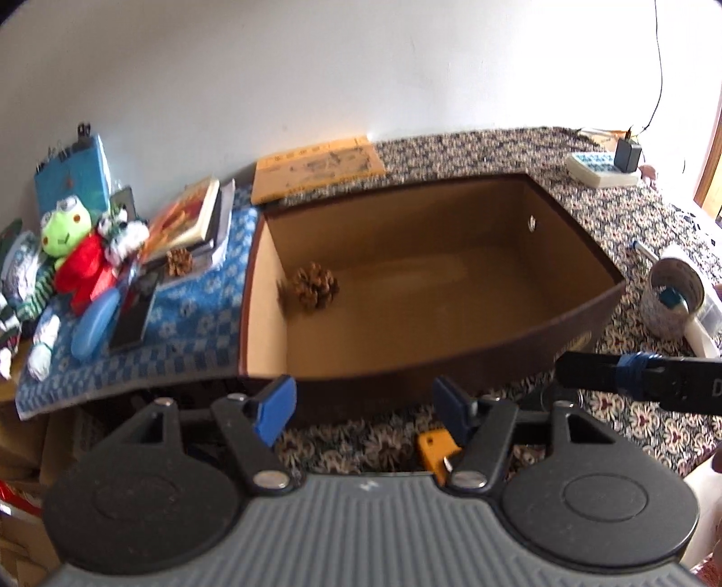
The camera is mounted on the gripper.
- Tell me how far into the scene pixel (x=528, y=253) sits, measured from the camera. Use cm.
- roughly 40.6 centimeters
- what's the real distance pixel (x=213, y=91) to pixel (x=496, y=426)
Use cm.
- roughly 76.4 centimeters
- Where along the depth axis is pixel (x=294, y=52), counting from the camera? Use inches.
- roughly 21.0 inches
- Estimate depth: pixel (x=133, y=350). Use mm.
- roughly 401 millimeters
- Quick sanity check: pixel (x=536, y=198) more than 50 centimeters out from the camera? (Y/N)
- N
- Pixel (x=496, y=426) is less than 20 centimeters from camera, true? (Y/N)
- Y
